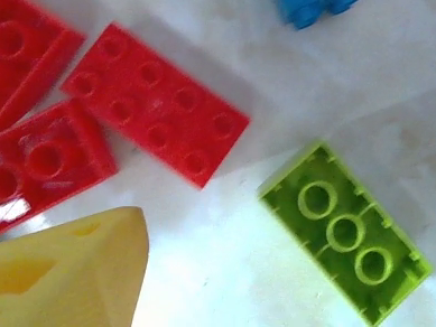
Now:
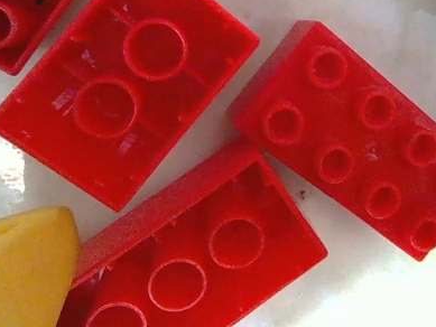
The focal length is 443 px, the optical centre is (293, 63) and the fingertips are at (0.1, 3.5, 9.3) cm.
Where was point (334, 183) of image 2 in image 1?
[121, 124]
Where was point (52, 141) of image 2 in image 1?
out of view
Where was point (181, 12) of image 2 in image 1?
[22, 18]
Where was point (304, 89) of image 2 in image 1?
[97, 62]
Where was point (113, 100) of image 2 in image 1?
out of view
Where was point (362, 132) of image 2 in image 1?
[140, 90]
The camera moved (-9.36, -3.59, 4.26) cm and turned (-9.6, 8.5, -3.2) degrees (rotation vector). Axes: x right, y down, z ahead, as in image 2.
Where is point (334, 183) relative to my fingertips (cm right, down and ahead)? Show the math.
In image 1: (121, 124)
Lens distortion: small
Without the rotation = (121, 124) rotated by (9.6, -8.5, 3.2) degrees = (40, 39)
Shift in x = 40 - 334 = -294 px
Pixels from centre = 40 - 293 = -253 px
Depth = (focal length · move right - pixels from centre · move ahead) / shift = (443 · (-9.36) - (-253) · 4.26) / (-294) = (-4146.48 - (-1077.78)) / (-294) = -3068.7 / (-294) = 10.4 cm
Right of the camera = (x - centre x) · depth / focal length = (334 - 293) · 10.4 / 443 = 1.0 cm
Down from the camera = (y - centre y) · depth / focal length = (183 - 63) · 10.4 / 443 = 2.8 cm
From the fingertips = (right, down, depth) - fingertips = (1.0, 2.8, 10.4) - (0.1, 3.5, 9.3) = (0.9, -0.7, 1.1) cm
Between the fingers? maybe
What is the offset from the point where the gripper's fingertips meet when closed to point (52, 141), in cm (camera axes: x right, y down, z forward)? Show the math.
In image 1: out of view, so can't triangulate
Depth by eye ≈ 8.9 cm
Right of the camera = (x - centre x) · depth / focal length = (52 - 293) · 8.9 / 443 = -4.8 cm
Down from the camera = (y - centre y) · depth / focal length = (141 - 63) · 8.9 / 443 = 1.6 cm
From the fingertips = (right, down, depth) - fingertips = (-4.8, 1.6, 8.9) - (0.1, 3.5, 9.3) = (-4.9, -1.9, -0.4) cm
Between the fingers? no
